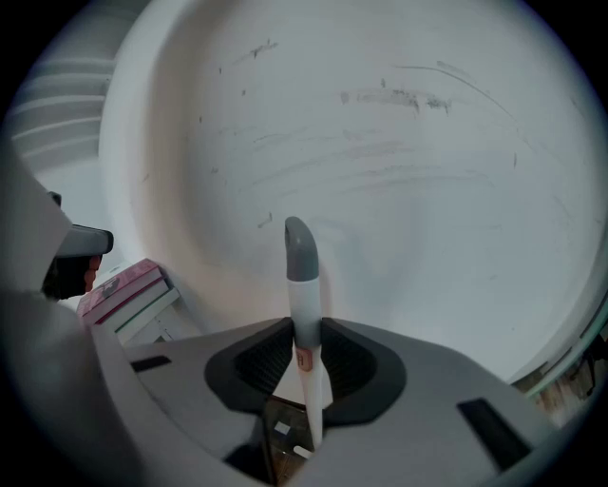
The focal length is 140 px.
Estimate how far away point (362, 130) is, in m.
0.08
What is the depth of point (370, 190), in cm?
9.5
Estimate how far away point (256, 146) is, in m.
0.10
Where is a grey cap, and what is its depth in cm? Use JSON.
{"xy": [302, 258], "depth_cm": 9.1}
